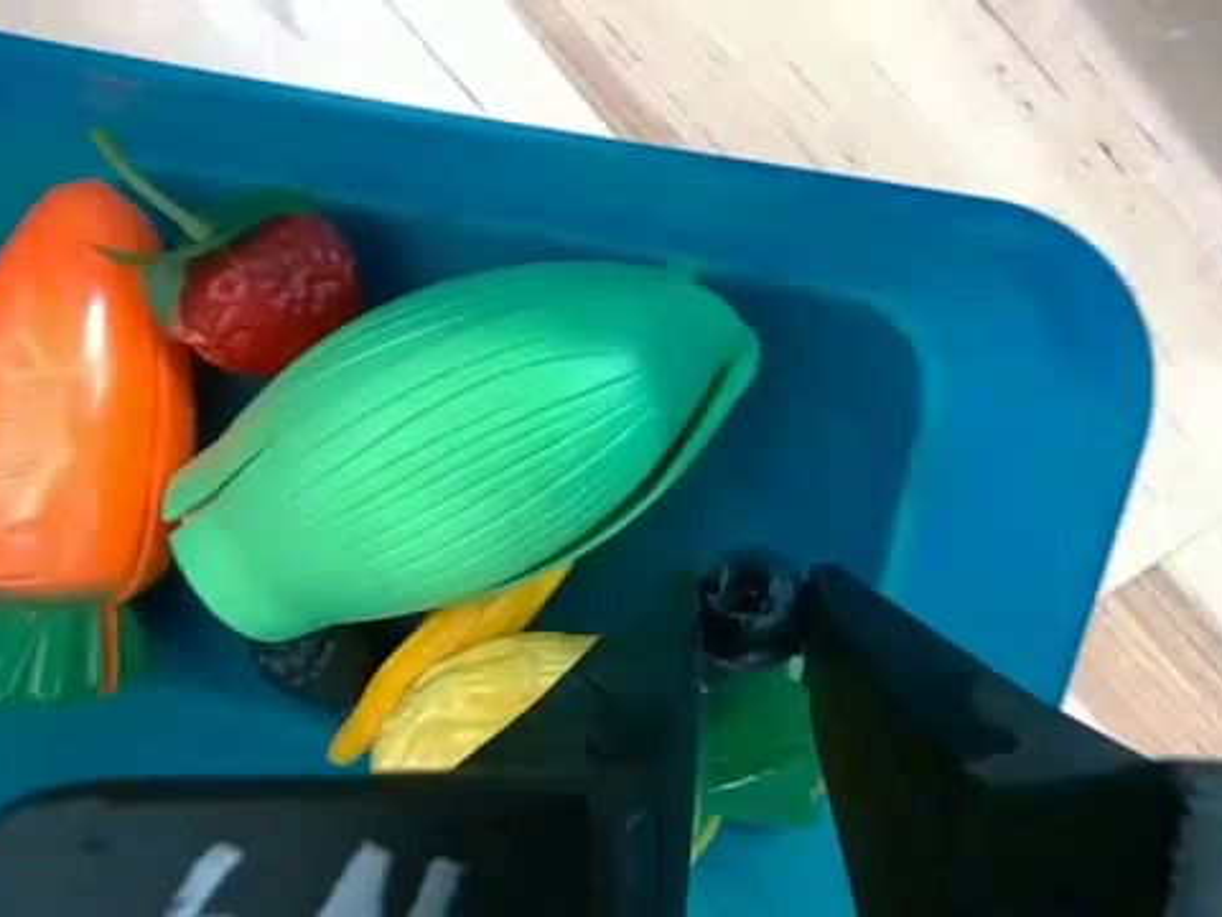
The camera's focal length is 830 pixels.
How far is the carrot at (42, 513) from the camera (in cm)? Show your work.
True size ≈ 8.9 cm
Edge pixels: (1, 699), (114, 190)
Size in pixels = √((114 - 1)² + (699 - 190)²) = 521 px
Distance = focal length · true size / size in pixels = 830 · 8.9 / 521 = 14.2 cm
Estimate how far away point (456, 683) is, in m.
0.125
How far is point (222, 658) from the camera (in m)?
0.171
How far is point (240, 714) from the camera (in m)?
0.170
